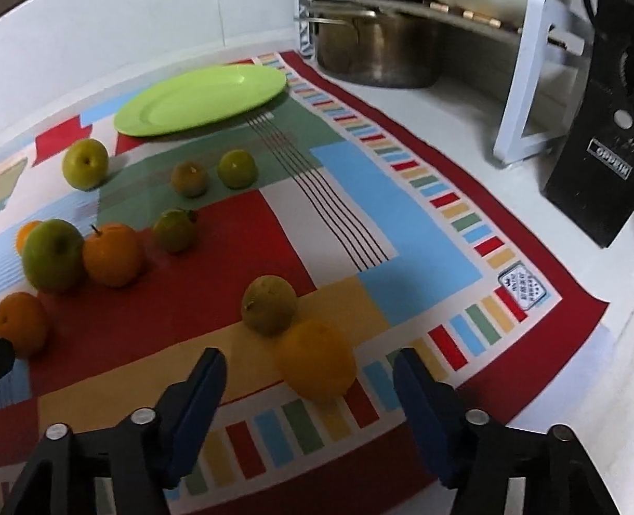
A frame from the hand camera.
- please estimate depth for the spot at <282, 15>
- The depth is 425 millimeters.
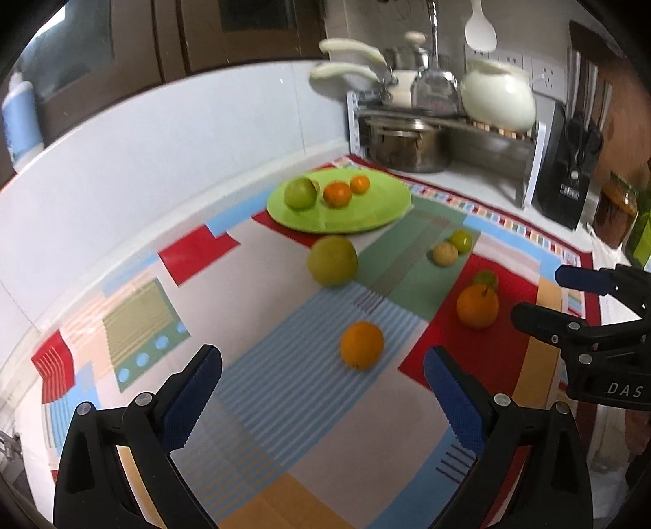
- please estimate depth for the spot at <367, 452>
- The depth is 136 millimeters.
